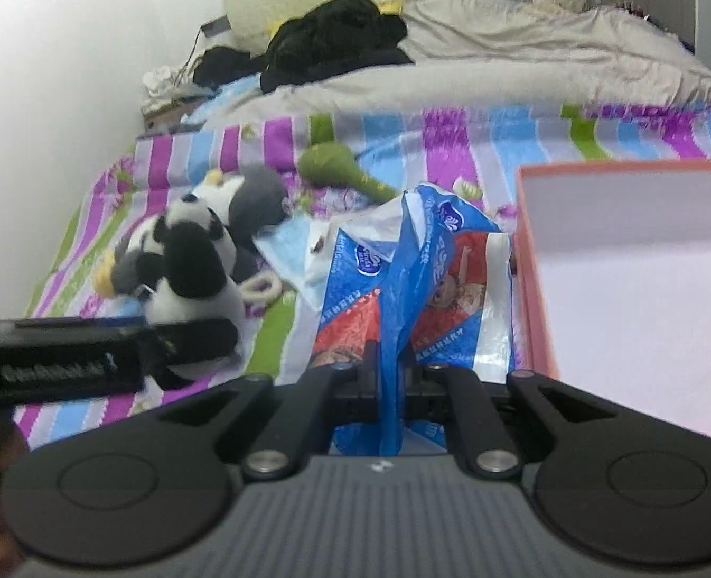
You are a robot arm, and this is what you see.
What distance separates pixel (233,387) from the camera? Approximately 9 cm.
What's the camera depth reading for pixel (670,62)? Approximately 61 cm.
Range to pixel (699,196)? Approximately 32 cm.
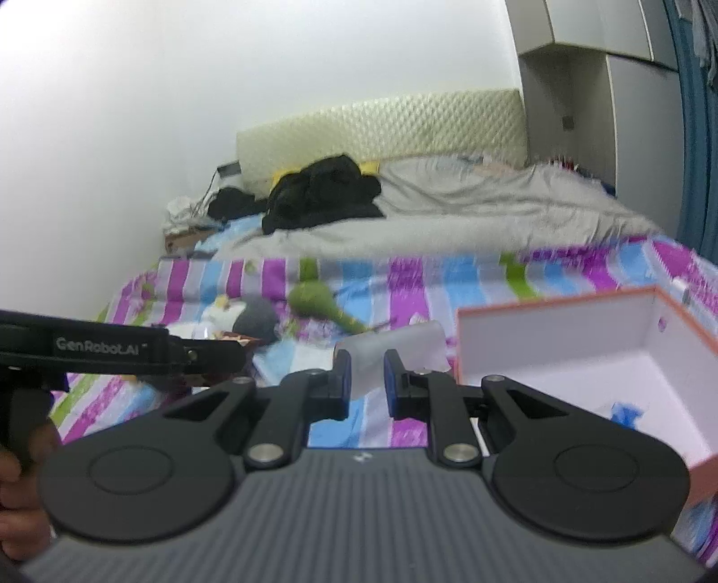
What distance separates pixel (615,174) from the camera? Approximately 150 cm.
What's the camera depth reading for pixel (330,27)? Approximately 172 cm.
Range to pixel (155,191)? Approximately 174 cm.
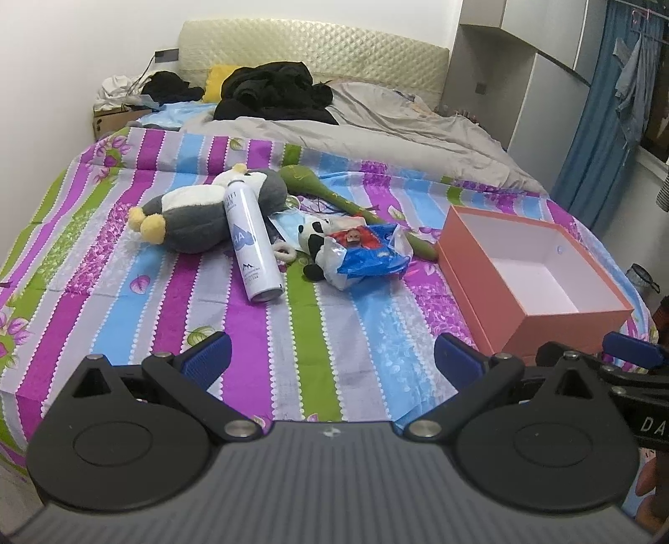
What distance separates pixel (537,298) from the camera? Approximately 59 cm.
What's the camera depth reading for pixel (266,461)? Approximately 5 cm.
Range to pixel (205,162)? Approximately 79 cm.
